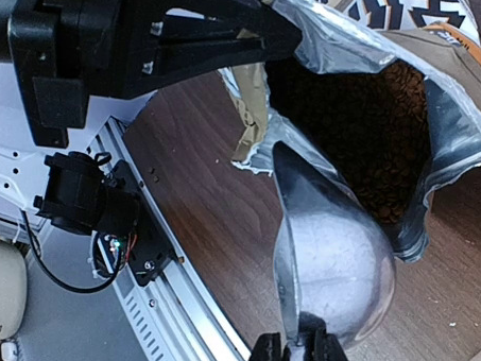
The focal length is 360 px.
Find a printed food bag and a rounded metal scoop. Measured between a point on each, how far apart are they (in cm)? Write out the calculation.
Printed food bag: pixel (396, 102), depth ≈ 27.6 cm
Rounded metal scoop: pixel (335, 264), depth ≈ 9.6 cm
Gap in the image plane ≈ 10.1 cm
Depth gap = 27.6 - 9.6 = 18.0 cm
Straight-line distance = √(gap in the image plane² + depth gap²) = √(10.1² + 18.0²) = 20.6 cm
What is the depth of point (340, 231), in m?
0.102
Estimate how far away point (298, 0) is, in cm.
12.6
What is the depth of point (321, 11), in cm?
12.6
